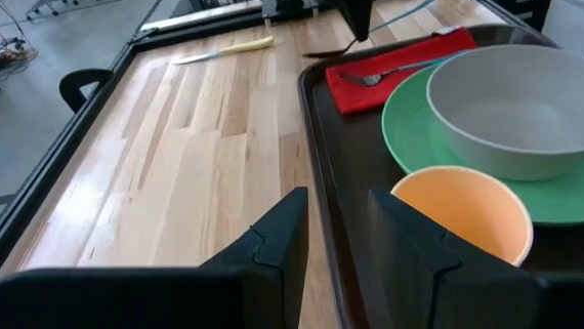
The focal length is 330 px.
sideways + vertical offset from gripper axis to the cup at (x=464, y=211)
right by 0.105 meters, then down by 0.076 meters
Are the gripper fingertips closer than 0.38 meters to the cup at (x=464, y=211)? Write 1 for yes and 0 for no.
1
